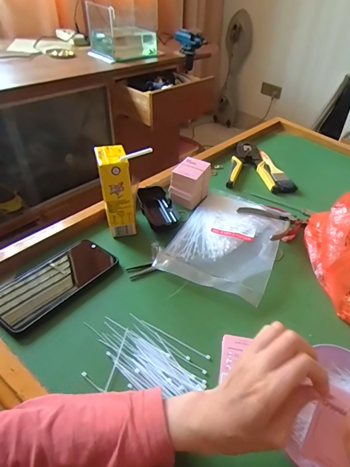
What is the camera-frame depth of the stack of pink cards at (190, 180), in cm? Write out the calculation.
Edge pixels: (190, 157), (190, 210)
True span across the view ≈ 10.0 cm
Apparent span = 210 − 157 = 53 px
Focal length ≈ 320 px
Depth = focal length × true span / apparent span = 320 × 10.0 / 53 = 60.4 cm
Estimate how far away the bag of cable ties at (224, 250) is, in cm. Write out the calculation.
Edge pixels: (157, 253), (263, 293)
True span across the view ≈ 18.8 cm
Apparent span = √((263 − 157)² + (293 − 253)²) = 113 px
Depth = focal length × true span / apparent span = 320 × 18.8 / 113 = 53.2 cm
